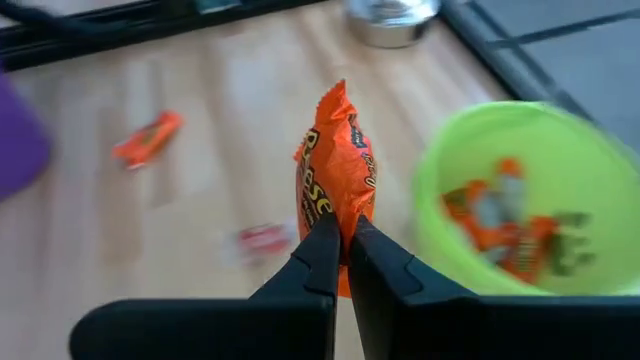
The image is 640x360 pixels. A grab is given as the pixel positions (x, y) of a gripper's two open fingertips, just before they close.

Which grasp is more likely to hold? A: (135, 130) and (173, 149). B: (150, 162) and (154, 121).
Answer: A

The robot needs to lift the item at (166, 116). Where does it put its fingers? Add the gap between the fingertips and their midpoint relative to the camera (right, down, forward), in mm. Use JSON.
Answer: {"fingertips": [[125, 132], [173, 156]], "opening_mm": 74, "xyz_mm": [-195, -40, 371]}

